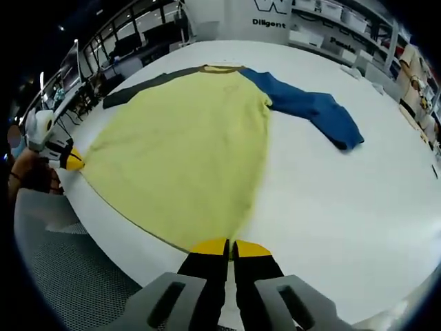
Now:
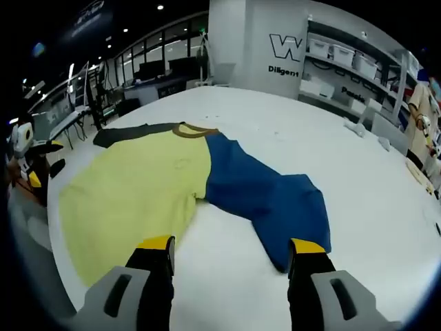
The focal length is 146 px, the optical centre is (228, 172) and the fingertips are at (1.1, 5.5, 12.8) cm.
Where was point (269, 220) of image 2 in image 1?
[321, 118]
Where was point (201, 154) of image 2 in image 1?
[243, 81]
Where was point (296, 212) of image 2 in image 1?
[334, 116]
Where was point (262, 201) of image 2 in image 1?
[311, 107]
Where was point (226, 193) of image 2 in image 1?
[284, 102]
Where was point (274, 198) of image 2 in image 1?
[318, 106]
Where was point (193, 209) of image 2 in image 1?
[269, 113]
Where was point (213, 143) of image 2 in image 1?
[249, 74]
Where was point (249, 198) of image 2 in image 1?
[301, 105]
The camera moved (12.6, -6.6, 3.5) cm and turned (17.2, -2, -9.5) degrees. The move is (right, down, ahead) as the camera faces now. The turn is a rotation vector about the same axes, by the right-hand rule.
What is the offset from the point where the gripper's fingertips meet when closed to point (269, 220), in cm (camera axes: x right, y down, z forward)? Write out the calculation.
In image 1: (321, 118)
Lens distortion: too large to triangulate
Depth ~ 18.3 cm
Right of the camera ~ 5.4 cm
Down from the camera ~ 6.4 cm
From the fingertips = (right, down, depth) - fingertips = (5.4, 6.4, 18.3) - (1.1, 5.5, 12.8) = (4.3, 0.9, 5.5) cm
Between the fingers? no
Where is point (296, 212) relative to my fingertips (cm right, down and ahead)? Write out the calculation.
In image 1: (334, 116)
Lens distortion: too large to triangulate
Depth ~ 18.9 cm
Right of the camera ~ 9.8 cm
Down from the camera ~ 5.8 cm
From the fingertips = (right, down, depth) - fingertips = (9.8, 5.8, 18.9) - (1.1, 5.5, 12.8) = (8.7, 0.3, 6.1) cm
Between the fingers? no
